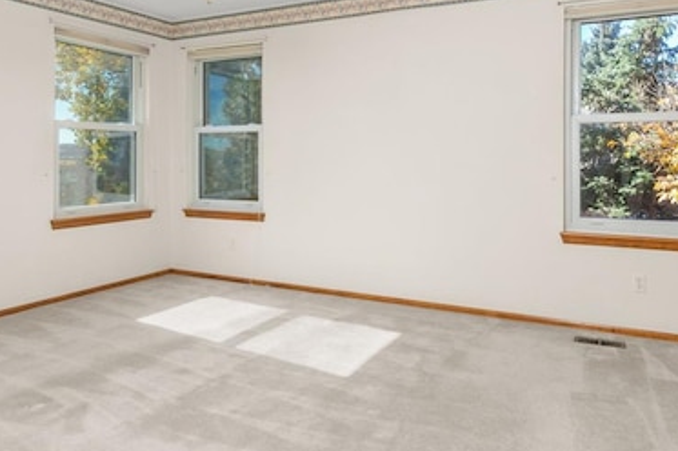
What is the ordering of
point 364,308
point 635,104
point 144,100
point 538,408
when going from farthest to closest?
point 144,100
point 364,308
point 635,104
point 538,408

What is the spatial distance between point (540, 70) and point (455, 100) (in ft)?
2.08

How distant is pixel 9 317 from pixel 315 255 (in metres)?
2.28

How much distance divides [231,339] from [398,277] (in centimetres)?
141

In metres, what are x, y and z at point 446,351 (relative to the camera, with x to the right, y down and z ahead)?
(0.65, 0.74, 3.23)

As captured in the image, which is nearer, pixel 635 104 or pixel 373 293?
pixel 635 104

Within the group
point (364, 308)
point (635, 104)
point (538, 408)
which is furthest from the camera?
point (364, 308)

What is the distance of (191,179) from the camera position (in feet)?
17.3

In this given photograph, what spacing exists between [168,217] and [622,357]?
162 inches

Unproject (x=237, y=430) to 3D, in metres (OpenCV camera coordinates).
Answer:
(-0.43, 0.86, 2.41)

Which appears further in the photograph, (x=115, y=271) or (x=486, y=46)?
(x=115, y=271)

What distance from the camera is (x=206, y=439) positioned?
234cm

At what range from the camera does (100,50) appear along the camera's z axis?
4611mm

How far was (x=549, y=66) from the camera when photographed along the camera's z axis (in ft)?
11.3

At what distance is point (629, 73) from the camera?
3.31 meters

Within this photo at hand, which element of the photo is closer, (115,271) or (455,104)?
(455,104)

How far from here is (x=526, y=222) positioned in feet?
12.0

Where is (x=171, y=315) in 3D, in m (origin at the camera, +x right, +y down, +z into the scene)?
(-1.21, 0.64, 4.04)

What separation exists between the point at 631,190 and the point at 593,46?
39.6 inches

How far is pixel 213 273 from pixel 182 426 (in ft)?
9.20

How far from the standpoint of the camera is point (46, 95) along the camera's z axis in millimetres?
4158

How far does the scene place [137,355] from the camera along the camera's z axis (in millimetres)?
3259

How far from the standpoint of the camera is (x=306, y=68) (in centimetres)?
443
